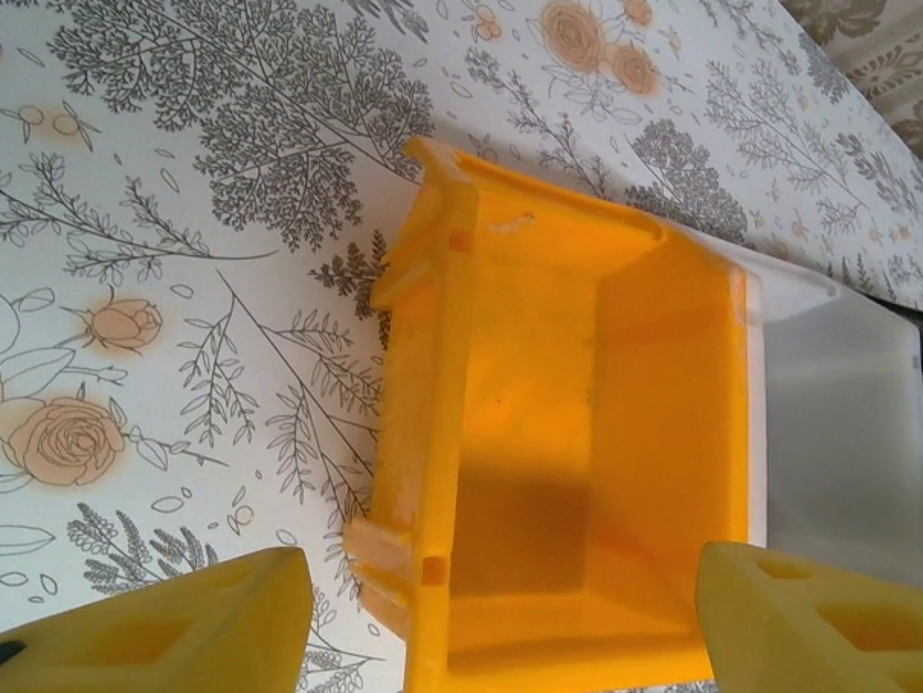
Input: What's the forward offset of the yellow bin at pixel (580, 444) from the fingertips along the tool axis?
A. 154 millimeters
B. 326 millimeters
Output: A
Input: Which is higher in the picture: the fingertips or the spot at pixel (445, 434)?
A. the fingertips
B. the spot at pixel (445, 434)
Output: B
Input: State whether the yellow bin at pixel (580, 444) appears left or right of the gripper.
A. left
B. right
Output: B
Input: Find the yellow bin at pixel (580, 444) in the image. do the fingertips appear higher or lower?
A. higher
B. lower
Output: B
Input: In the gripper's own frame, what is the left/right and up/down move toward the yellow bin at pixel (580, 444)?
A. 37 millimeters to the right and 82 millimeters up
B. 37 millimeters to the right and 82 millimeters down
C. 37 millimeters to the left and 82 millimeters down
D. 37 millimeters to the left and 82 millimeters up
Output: B
